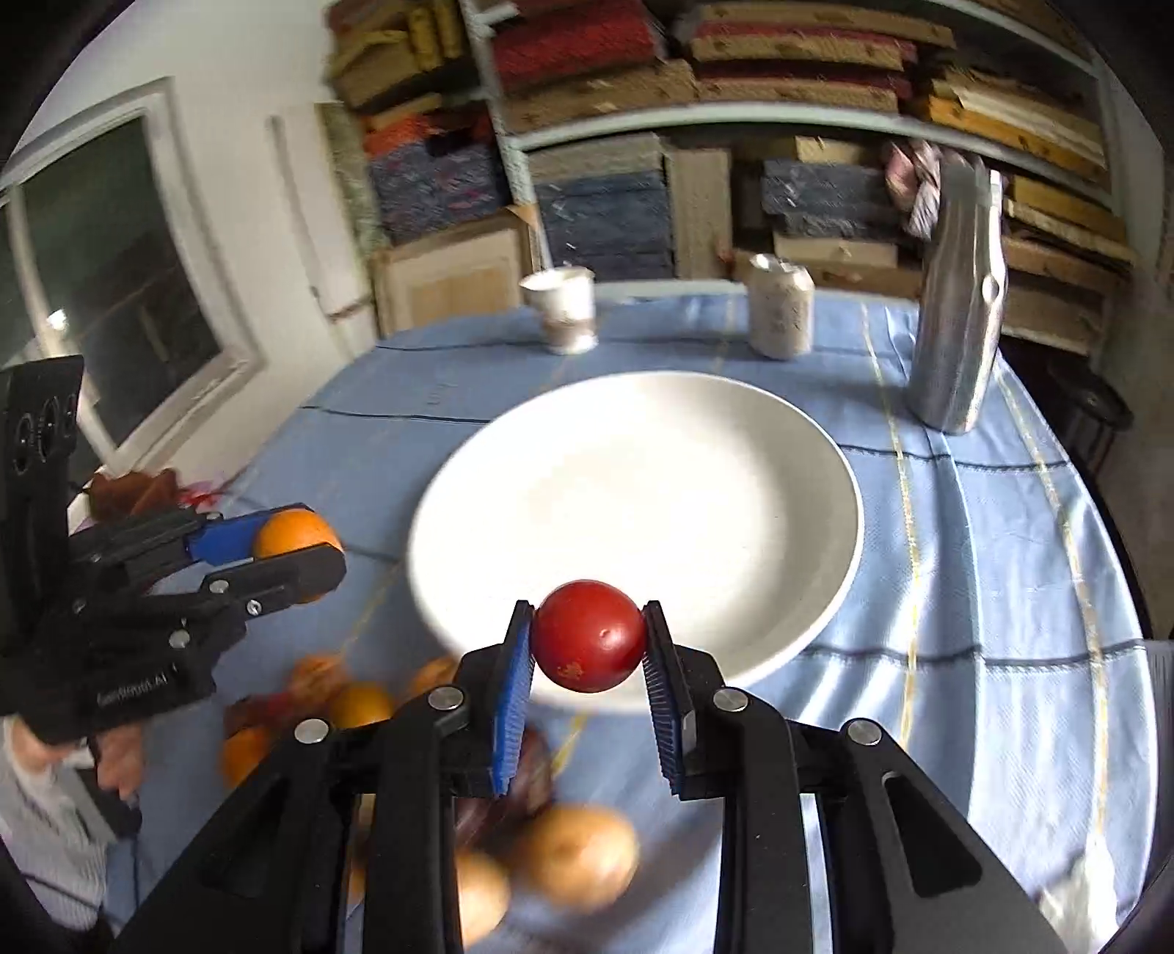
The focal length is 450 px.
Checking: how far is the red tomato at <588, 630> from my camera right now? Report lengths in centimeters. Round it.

About 10 cm

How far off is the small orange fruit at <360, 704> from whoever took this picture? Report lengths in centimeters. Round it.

About 18 cm

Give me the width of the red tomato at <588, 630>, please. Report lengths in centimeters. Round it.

About 3 cm

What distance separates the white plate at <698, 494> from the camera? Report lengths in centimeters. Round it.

About 28 cm

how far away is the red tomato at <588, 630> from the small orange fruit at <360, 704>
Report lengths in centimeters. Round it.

About 15 cm

